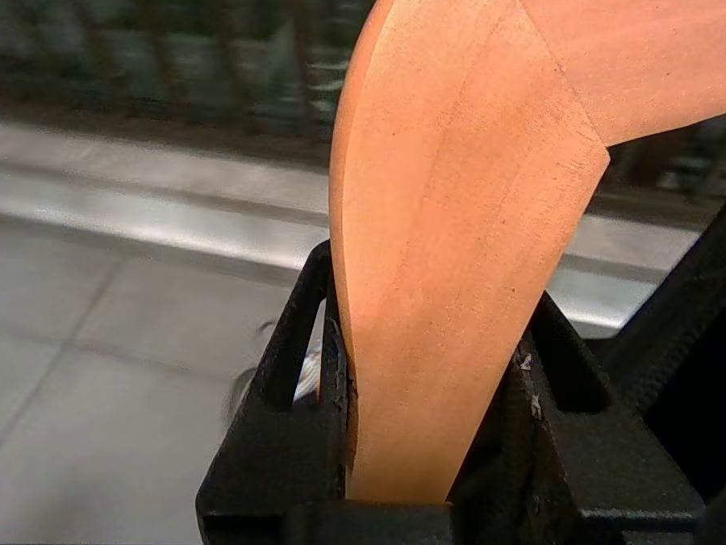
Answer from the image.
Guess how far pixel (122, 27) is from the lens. That's 86.2 cm.
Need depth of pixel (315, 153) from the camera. The camera is 91.7 cm from pixel (315, 153).
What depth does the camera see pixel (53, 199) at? 115.2 cm or so.
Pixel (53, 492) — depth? It's about 91.7 cm away.
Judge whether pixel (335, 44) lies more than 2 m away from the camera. no
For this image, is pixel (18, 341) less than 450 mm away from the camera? no
